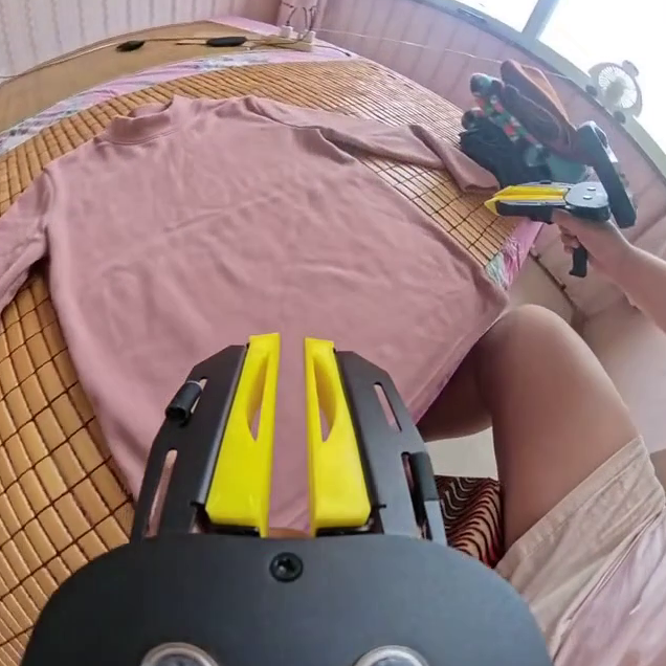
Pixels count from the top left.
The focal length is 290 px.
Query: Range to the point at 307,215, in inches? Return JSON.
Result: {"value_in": 13.9}
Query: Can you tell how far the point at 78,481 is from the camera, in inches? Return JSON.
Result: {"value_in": 6.6}
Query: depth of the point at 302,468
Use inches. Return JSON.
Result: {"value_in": 9.0}
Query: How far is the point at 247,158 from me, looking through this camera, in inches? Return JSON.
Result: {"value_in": 14.9}
